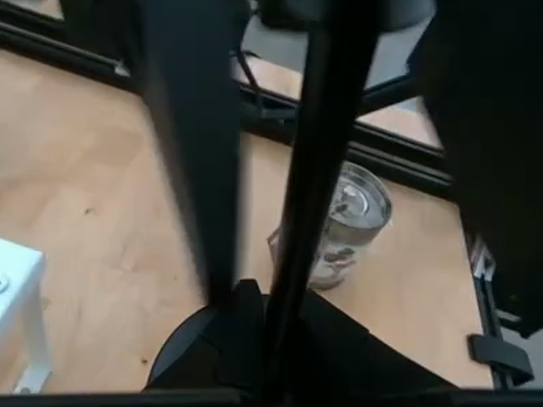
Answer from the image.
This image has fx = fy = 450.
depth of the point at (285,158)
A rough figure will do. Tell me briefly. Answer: Maybe 52 centimetres.
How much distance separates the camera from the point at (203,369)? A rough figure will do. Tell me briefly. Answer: The point at (203,369) sits about 6 centimetres away.
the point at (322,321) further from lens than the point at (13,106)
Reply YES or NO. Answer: NO.
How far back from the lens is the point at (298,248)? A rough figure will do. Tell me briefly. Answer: 7 centimetres or so.
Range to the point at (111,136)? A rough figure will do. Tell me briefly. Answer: I'd say 46 centimetres.
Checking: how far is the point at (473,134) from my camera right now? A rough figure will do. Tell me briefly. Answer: It's roughly 7 centimetres from the lens.
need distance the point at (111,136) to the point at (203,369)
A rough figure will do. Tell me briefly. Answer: The distance is about 44 centimetres.
